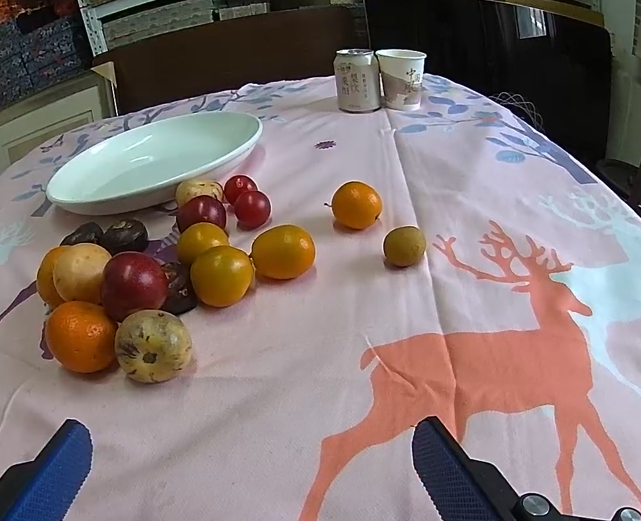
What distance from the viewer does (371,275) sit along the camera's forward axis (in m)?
0.260

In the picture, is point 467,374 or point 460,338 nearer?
point 467,374

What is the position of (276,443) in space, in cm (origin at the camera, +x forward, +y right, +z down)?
(16.2, -1.8, 8.1)

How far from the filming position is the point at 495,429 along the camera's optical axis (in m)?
0.160

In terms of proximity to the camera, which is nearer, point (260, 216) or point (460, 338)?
point (460, 338)

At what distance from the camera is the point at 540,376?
181 millimetres

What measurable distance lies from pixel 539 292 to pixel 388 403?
0.135 meters

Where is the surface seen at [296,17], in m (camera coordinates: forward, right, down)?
(1.119, -0.044, -0.794)

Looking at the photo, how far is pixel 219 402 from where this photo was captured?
185 millimetres

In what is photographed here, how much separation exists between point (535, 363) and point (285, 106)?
1.752 ft

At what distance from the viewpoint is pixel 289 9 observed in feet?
3.643

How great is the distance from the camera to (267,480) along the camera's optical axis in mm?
148

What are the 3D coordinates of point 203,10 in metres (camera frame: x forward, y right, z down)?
(1.129, -0.353, -0.873)

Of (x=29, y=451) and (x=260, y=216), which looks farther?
(x=260, y=216)

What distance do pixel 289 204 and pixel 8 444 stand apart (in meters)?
0.283

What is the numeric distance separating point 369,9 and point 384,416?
1227mm

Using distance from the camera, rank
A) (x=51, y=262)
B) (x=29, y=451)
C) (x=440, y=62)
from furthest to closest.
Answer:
1. (x=440, y=62)
2. (x=51, y=262)
3. (x=29, y=451)

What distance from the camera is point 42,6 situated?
1.128 m

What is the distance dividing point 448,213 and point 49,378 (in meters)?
0.313

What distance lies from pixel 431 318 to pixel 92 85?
138.0 centimetres

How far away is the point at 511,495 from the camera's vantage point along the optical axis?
70 millimetres

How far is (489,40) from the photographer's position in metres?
2.190

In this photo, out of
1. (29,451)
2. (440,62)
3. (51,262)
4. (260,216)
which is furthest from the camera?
(440,62)
